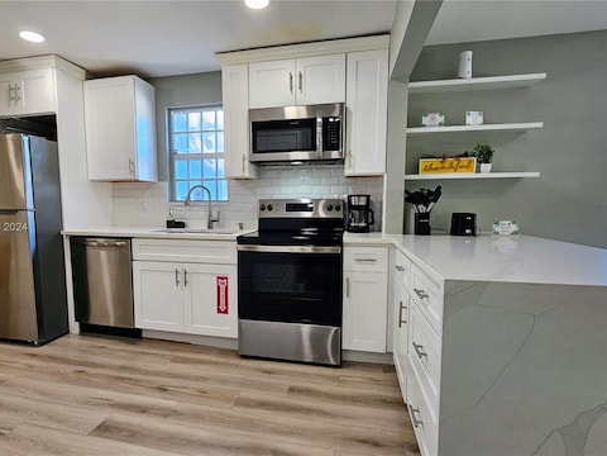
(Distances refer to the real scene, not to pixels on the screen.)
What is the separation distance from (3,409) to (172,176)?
7.29 ft

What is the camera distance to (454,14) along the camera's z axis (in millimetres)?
2322

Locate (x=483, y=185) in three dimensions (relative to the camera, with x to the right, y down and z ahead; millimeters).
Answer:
(1415, -338, 2834)

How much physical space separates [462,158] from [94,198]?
3.26 metres

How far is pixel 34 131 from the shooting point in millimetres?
3113

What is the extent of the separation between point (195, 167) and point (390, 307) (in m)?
2.22

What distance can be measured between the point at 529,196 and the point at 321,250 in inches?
68.6

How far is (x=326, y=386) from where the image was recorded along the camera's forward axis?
2111 millimetres

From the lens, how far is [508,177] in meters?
2.73

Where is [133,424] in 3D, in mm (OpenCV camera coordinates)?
(-886, 1018, 1655)

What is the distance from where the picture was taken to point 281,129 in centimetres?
264

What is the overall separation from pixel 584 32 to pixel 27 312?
15.6 feet

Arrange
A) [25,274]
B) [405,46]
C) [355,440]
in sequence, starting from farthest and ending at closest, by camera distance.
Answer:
1. [25,274]
2. [405,46]
3. [355,440]

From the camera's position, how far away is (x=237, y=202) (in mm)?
3124

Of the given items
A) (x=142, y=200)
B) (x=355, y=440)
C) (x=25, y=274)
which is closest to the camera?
(x=355, y=440)

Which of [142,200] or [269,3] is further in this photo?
[142,200]

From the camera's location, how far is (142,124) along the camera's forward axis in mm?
2972

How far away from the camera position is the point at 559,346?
105 centimetres

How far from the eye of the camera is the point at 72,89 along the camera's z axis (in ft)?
9.17

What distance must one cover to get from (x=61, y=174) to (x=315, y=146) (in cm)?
217

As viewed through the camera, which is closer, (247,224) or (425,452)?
(425,452)

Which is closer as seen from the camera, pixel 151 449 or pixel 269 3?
pixel 151 449

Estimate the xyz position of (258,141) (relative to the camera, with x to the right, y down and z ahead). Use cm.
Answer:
(-37, -70, 267)
